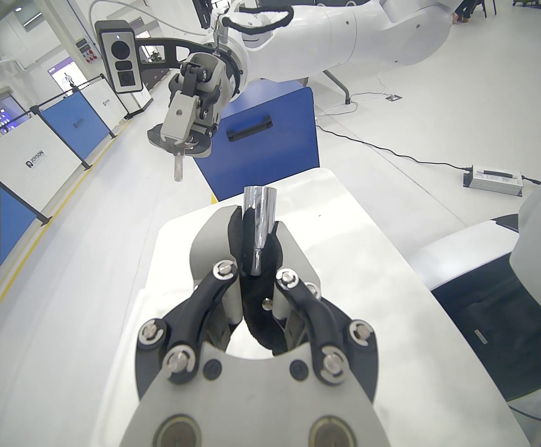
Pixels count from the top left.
Looking at the spot at column 427, row 107 and the spot at column 264, row 207, the one further back is the spot at column 427, row 107.
As the crow flies, the spot at column 264, row 207 to the spot at column 124, row 208 is 249.7 centimetres.
The depth of the spot at column 124, row 208 exceeds that of the spot at column 225, row 403 by 209.4 centimetres.
Measured point to point, the spot at column 225, row 403 and the spot at column 457, row 245 are 86.0 centimetres apart.
From the spot at column 427, row 107 to the spot at column 120, row 80 it is 246.6 centimetres.
From the viewpoint of this photo, the spot at column 58, row 48 is 382.0 centimetres away.
The spot at column 457, row 245 appears at a camera distance of 61.5 centimetres.
In this image, the depth of the spot at column 120, row 80 is roughly 21.6 centimetres.
